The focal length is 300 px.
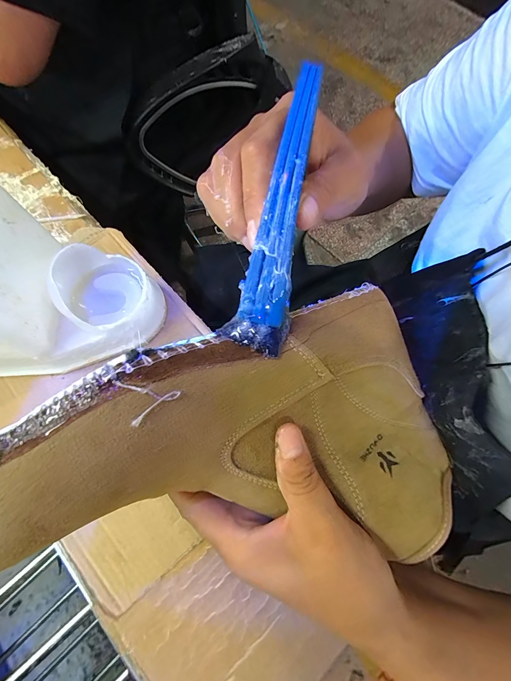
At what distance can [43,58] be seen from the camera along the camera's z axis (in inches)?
16.12

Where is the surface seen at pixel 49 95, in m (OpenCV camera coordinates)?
(-0.346, -0.410, 0.510)

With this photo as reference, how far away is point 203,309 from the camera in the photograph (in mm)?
557

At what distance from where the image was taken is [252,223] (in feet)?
0.508

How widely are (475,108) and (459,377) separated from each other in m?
0.207

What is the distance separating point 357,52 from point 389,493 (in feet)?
7.475

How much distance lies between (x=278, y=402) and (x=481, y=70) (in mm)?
285

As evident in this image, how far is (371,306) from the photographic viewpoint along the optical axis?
0.633 ft

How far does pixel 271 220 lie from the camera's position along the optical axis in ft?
0.470

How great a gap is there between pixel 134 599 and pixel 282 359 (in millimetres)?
289

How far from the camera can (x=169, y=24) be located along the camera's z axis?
0.523 metres

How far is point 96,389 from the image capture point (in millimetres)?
118

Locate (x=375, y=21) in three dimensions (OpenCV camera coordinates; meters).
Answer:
(0.677, -1.803, 1.721)

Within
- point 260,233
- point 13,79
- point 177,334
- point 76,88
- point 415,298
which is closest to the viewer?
point 260,233

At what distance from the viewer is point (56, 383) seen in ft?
1.100

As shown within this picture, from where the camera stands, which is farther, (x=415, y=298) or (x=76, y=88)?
(x=76, y=88)

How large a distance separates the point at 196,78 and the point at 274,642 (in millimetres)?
809

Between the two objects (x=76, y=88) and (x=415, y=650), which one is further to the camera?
(x=76, y=88)

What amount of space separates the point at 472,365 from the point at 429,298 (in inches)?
2.52

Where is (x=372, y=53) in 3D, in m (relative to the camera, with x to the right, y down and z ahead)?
(0.624, -1.531, 1.625)

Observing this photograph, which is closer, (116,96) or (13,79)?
(13,79)

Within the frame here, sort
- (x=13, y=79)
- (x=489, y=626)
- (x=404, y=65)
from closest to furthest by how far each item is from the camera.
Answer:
(x=489, y=626)
(x=13, y=79)
(x=404, y=65)

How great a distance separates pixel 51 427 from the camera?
112mm
